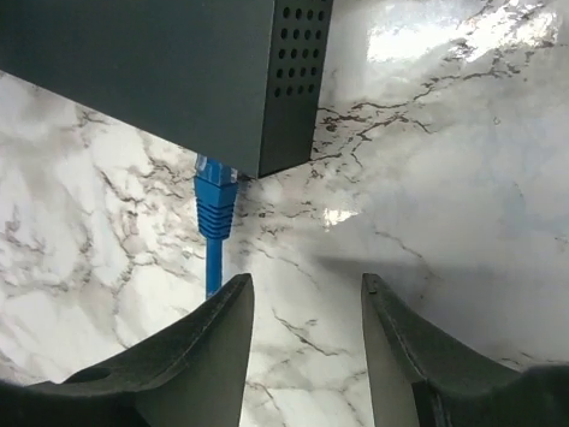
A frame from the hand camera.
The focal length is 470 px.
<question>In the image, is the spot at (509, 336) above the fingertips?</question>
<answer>no</answer>
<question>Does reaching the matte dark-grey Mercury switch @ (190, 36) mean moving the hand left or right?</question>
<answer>left</answer>
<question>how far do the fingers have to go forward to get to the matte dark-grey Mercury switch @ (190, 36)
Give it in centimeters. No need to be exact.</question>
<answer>4 cm</answer>
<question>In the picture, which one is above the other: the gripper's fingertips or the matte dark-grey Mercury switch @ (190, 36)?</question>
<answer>the matte dark-grey Mercury switch @ (190, 36)</answer>
